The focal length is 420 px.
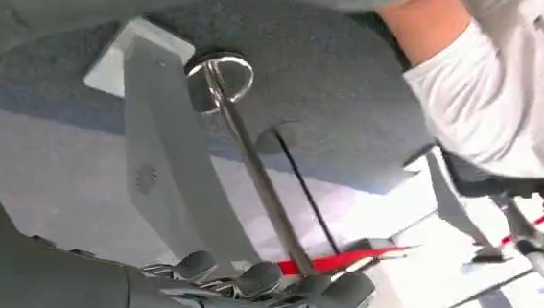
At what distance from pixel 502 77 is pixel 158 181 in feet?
3.037

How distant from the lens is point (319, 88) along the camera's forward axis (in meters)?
2.128

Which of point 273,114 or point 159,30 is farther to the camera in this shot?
point 273,114

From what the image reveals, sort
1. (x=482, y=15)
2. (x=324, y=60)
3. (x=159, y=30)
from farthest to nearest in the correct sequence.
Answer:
(x=324, y=60)
(x=159, y=30)
(x=482, y=15)

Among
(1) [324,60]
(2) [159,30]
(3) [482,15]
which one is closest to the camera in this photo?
(3) [482,15]

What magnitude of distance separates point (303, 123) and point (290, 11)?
0.819 metres

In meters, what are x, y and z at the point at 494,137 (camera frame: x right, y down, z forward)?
(0.327, -0.023, 0.630)

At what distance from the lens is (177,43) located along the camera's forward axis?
148.1 centimetres

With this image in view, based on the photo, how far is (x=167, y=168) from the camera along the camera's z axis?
1200 millimetres

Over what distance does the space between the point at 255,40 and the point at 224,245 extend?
2.885ft

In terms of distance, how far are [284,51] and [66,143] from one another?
98.6 cm

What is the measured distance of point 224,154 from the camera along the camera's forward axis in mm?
2279

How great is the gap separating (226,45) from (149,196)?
2.272ft

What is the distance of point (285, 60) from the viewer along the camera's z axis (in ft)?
6.058

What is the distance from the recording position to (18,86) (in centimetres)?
136.5

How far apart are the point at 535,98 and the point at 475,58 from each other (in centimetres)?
11.2

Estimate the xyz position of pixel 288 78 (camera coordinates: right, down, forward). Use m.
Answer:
(0.072, -0.347, 1.956)

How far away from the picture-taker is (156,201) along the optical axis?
1236 mm

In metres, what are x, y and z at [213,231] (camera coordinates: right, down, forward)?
(-0.165, 0.219, 1.149)

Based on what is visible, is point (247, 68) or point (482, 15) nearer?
point (482, 15)

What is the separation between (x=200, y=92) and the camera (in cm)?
179.1

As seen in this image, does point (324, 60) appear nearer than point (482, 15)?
No

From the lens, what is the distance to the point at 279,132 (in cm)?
231.0
